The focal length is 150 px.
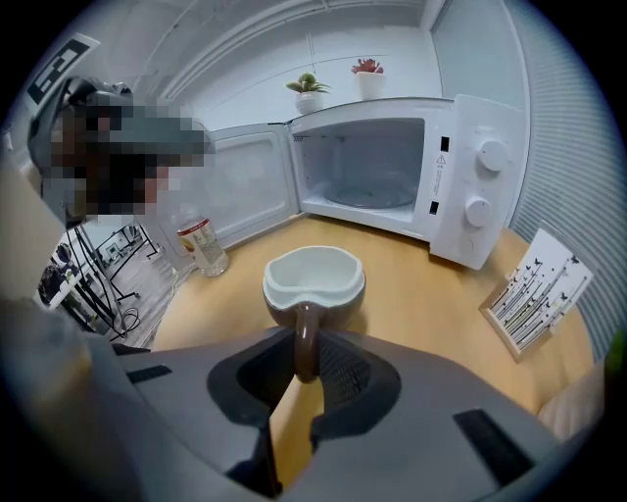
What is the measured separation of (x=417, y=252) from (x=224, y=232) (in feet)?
1.329

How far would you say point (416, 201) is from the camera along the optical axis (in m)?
0.219

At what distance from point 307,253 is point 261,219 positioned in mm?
240

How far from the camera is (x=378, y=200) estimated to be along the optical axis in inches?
13.67

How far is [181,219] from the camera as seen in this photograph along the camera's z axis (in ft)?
0.759

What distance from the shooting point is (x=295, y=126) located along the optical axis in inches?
11.00

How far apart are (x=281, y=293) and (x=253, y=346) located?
0.049 metres

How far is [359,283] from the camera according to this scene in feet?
0.393

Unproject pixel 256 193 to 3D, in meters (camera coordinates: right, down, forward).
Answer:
(-0.127, -0.138, 0.320)

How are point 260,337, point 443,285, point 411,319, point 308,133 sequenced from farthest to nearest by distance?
point 308,133 → point 443,285 → point 411,319 → point 260,337

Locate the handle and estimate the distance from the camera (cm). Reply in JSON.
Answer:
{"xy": [306, 346], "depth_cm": 8.9}

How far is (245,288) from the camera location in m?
0.236

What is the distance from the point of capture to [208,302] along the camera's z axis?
0.217 m

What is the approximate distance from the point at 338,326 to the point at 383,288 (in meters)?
0.122

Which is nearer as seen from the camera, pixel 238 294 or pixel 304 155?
pixel 238 294

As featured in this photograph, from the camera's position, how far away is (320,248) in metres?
0.157

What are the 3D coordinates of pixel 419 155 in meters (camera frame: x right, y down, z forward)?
(0.326, -0.291, 0.336)

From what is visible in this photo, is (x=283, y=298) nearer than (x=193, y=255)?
Yes

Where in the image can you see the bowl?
(314, 283)
